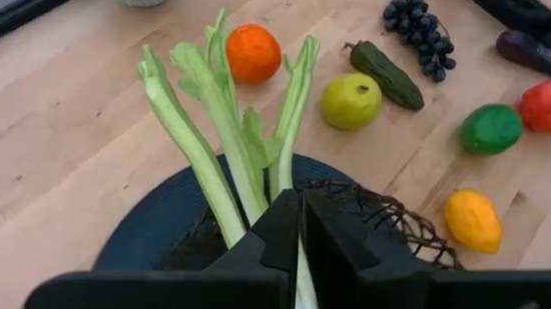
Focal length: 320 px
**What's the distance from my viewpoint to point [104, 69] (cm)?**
41.4 cm

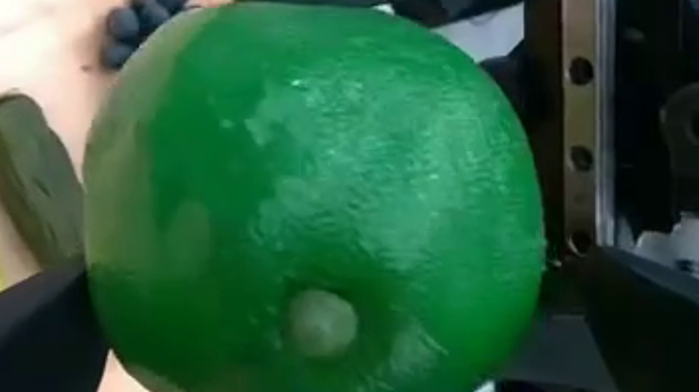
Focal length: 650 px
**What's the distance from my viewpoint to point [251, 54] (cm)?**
8.2 cm

